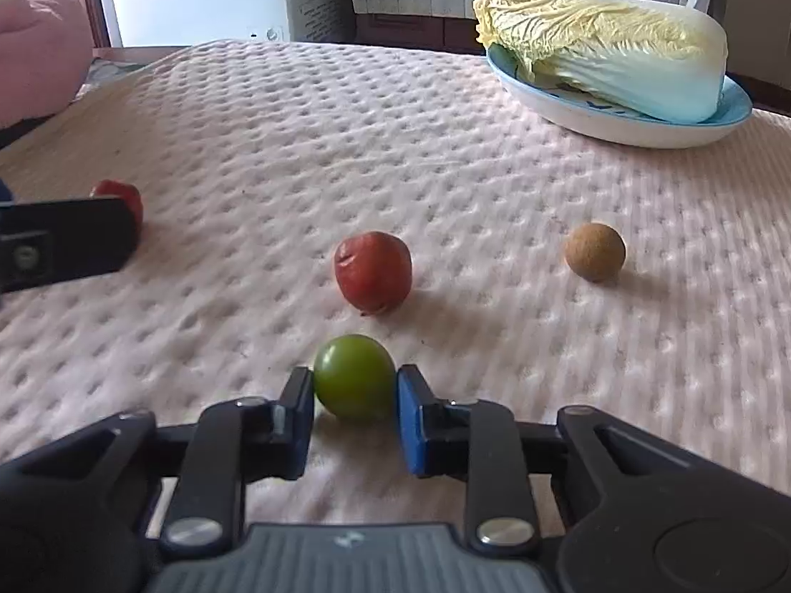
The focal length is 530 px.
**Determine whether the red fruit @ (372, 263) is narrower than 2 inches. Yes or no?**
Yes

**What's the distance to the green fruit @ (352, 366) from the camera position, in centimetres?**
14.0

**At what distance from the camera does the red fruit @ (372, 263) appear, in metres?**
0.193

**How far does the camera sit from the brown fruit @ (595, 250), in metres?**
0.201

